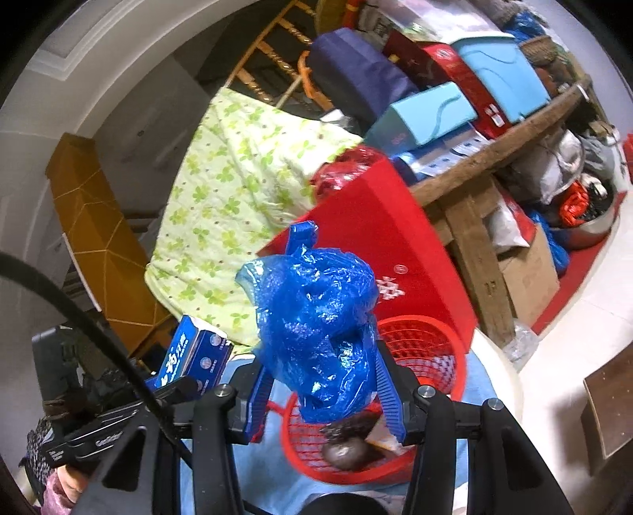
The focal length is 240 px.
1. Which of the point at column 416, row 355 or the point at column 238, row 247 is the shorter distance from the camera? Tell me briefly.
The point at column 416, row 355 sits closer.
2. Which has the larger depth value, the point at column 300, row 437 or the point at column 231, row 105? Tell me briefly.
The point at column 231, row 105, by depth.
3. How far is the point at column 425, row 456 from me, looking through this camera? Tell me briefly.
Its depth is about 0.048 meters.
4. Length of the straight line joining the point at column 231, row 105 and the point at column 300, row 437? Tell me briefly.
That's roughly 1.496 meters.
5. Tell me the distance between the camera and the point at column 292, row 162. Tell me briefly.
About 0.739 meters from the camera.
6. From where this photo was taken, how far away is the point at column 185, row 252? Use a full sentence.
The camera is 1.270 meters from the point at column 185, row 252.
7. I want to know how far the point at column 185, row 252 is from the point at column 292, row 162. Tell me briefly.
About 0.909 meters.
